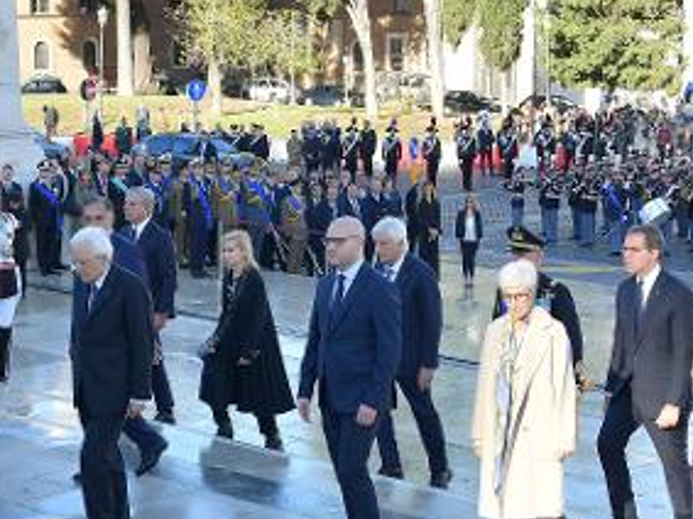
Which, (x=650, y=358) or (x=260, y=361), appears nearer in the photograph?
(x=650, y=358)

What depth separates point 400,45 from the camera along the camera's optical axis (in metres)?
76.2

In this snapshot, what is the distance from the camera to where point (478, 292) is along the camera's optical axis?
924 inches

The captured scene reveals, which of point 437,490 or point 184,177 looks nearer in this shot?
point 437,490

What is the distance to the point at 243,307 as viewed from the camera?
1306 cm

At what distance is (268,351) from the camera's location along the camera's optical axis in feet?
42.6

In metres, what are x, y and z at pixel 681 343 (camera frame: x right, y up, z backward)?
(1.74, -0.44, -10.22)

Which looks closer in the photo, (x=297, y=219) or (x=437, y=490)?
(x=437, y=490)

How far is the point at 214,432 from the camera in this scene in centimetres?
1371

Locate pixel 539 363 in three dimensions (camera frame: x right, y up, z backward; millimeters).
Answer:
(888, -478, -9032)

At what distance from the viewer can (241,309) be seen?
13055mm

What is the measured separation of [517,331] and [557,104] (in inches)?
1943

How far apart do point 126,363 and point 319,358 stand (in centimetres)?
101

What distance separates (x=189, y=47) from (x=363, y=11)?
10.6m

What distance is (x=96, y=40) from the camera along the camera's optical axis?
7825cm

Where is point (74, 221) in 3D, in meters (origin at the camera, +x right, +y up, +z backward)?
(-3.38, 0.47, -24.61)

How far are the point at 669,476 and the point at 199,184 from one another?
52.1 ft

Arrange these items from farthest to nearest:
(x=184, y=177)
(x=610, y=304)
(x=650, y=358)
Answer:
1. (x=184, y=177)
2. (x=610, y=304)
3. (x=650, y=358)

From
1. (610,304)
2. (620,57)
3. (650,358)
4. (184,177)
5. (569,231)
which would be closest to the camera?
(650,358)

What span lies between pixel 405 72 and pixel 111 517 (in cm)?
6263

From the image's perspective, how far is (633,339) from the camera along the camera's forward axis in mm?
10587

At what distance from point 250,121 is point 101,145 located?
54.4 feet

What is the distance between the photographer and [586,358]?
18028mm
